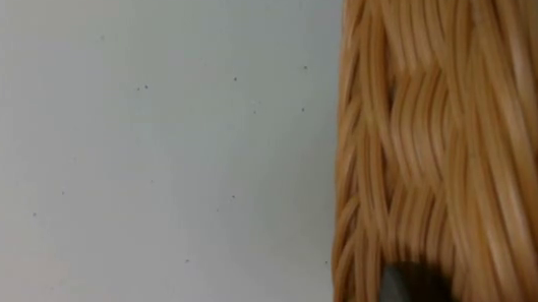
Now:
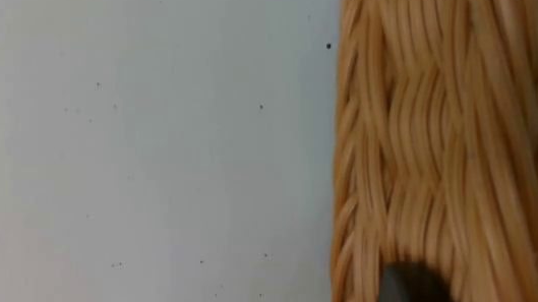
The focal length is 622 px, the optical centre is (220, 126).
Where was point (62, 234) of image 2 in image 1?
[75, 56]
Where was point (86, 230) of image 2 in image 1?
[101, 50]
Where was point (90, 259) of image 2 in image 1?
[110, 81]
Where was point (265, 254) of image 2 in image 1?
[303, 61]
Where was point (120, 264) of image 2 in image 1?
[144, 84]
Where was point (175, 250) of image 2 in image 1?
[202, 64]
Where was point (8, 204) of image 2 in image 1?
[9, 28]
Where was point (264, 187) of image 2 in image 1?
out of view
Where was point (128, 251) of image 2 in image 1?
[151, 69]
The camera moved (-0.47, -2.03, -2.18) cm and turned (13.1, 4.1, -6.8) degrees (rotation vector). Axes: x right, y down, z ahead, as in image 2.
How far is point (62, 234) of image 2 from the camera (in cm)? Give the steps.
Match in image 1: (75, 56)
Lens distortion: small
With the camera's turn undone = (75, 56) rotated by (-13.1, -4.1, 6.8) degrees = (29, 179)
Parallax in y = 179 - 234 = -55 px
Pixels from centre = 179 - 126 = 53 px
Depth = (focal length × move down - pixels from centre × move ahead) / parallax = (622 × (-2.03) - 53 × (-2.18)) / (-55) = (-1262.66 - (-115.54)) / (-55) = -1147.12 / (-55) = 20.9 cm
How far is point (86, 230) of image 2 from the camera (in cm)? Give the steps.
Match in image 1: (101, 50)
Lens distortion: small
With the camera's turn undone = (101, 50) rotated by (-13.1, -4.1, 6.8) degrees = (56, 176)
Parallax in y = 176 - 230 = -54 px
Pixels from centre = 176 - 126 = 50 px
Depth = (focal length × move down - pixels from centre × move ahead) / parallax = (622 × (-2.03) - 50 × (-2.18)) / (-54) = (-1262.66 - (-109)) / (-54) = -1153.66 / (-54) = 21.4 cm
